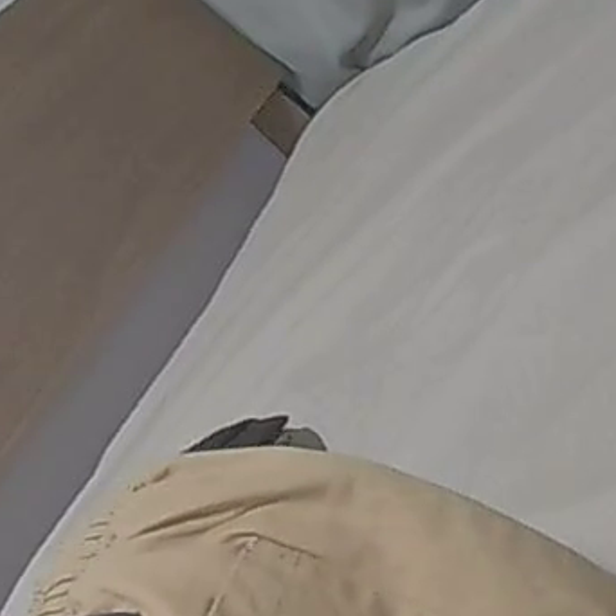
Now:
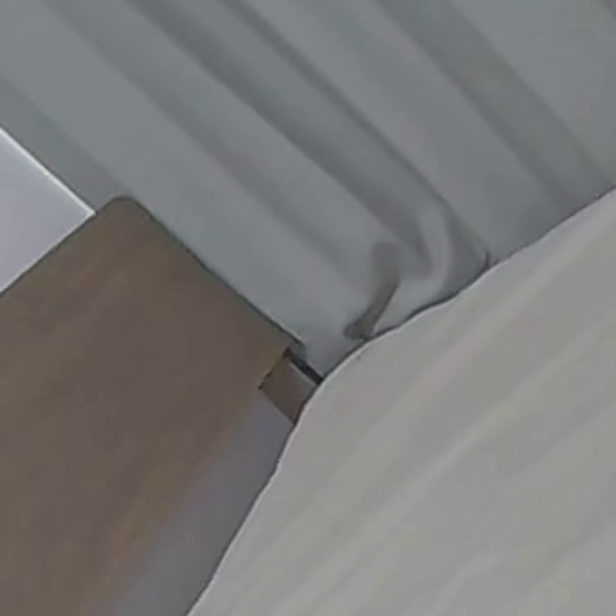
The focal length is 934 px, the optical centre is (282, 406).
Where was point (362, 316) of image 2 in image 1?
[358, 44]
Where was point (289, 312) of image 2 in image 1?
[282, 42]
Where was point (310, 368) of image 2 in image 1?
[304, 99]
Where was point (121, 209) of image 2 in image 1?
out of view
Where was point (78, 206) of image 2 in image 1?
out of view
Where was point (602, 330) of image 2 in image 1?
[607, 30]
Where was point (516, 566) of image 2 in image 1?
[520, 242]
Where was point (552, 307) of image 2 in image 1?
[555, 16]
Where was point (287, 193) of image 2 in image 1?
out of view
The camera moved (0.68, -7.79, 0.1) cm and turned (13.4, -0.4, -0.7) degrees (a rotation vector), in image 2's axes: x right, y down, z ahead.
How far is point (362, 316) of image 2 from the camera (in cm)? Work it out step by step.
In image 1: (358, 44)
Lens distortion: too large to triangulate
Depth ≈ 147.9 cm
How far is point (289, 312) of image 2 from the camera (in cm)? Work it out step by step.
In image 1: (282, 42)
Lens distortion: too large to triangulate
Depth ≈ 151.2 cm
